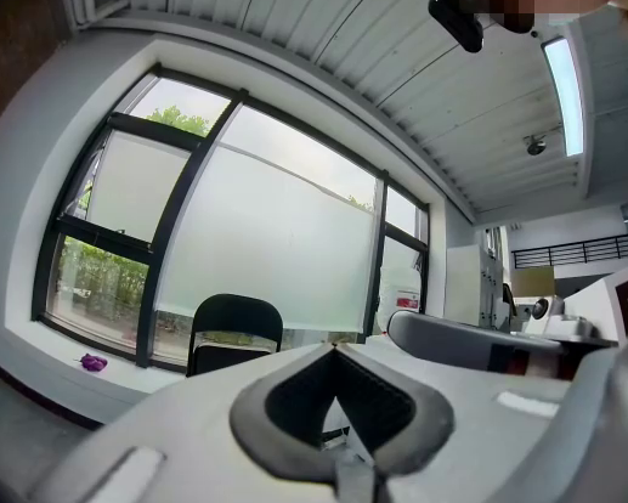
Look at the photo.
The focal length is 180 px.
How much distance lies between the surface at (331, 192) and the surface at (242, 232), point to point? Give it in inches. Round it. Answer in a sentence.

The actual distance between the surface at (331, 192) and the surface at (242, 232) is close to 32 inches.

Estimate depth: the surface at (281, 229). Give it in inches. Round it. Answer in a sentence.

The depth of the surface at (281, 229) is 53 inches.

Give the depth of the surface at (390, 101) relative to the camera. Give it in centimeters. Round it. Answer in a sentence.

The surface at (390, 101) is at a depth of 131 centimeters.

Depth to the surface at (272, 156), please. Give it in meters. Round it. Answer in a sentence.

From the lens, the surface at (272, 156) is about 1.37 meters away.

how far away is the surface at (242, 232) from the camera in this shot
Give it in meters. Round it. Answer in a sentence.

From where the picture was taken, the surface at (242, 232) is about 1.22 meters away.

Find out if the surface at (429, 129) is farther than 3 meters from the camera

Nope

